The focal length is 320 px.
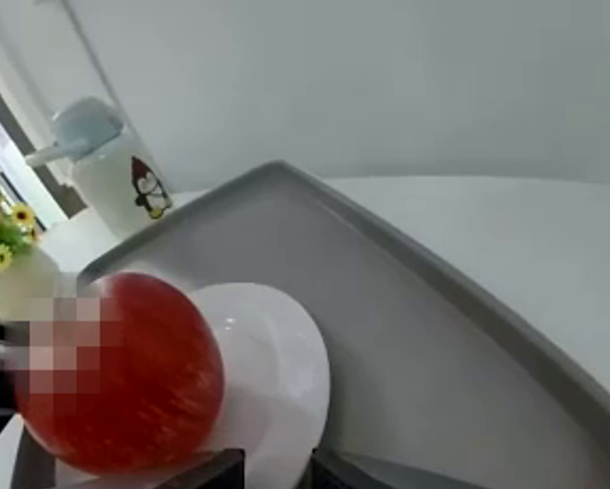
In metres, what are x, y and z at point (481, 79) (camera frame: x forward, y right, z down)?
(0.342, 0.205, -0.194)

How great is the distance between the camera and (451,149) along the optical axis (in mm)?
405

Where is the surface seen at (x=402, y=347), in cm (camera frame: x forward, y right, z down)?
(13.9, 4.5, 4.6)

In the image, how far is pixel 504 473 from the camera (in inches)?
3.39

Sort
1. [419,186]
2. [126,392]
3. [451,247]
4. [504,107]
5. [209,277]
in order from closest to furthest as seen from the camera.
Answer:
[126,392]
[451,247]
[209,277]
[419,186]
[504,107]

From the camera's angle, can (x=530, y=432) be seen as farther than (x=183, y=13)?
No

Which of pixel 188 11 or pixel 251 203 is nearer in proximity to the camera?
pixel 251 203

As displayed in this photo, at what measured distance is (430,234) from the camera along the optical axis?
224mm

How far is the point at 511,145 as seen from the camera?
369 millimetres

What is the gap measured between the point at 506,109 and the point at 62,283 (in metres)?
0.641

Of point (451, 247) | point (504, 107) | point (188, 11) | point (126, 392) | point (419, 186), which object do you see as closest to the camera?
point (126, 392)

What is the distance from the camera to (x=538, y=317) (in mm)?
143

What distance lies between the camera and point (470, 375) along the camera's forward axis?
0.118m

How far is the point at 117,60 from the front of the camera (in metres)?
0.518

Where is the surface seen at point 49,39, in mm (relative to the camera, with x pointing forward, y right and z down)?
(527, -530, -472)

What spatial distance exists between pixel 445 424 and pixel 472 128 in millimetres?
380

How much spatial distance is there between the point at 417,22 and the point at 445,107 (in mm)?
105

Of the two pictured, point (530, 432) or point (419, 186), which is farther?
point (419, 186)

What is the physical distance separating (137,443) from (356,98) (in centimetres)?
44.2

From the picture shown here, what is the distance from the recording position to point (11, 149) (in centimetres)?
154.7

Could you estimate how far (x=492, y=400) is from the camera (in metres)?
0.107

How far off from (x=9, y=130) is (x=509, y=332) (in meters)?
2.156

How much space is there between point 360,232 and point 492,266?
0.084 meters
